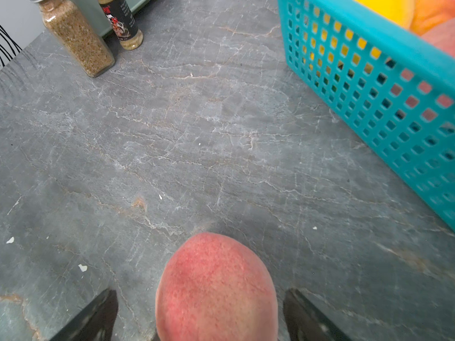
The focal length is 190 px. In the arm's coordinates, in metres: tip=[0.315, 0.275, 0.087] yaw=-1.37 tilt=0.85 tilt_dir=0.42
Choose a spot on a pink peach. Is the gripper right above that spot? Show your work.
Pink peach: at (216, 286)
Where the gripper would land: (207, 274)
Offset right in the picture ~ 0.005 m
Offset up in the picture ~ -0.005 m
Picture right, in the arm's axes = (cos(yaw), sin(yaw)) = (cos(-1.37), sin(-1.37)) = (0.199, -0.980)
Picture up, in the arm's axes = (-sin(yaw), cos(yaw)) = (0.980, 0.199)
Move = offset right * picture right + offset up * picture up = 0.005 * (0.199, -0.980) + (-0.005) * (0.980, 0.199) = (-0.004, -0.006) m
Goal = tip + move = (0.315, 0.275) + (-0.004, -0.006) = (0.311, 0.269) m
Distance to move = sqrt((-0.004)**2 + (-0.006)**2) = 0.007 m
Lined up (within 0.02 m)? 0.007 < 0.02, so yes
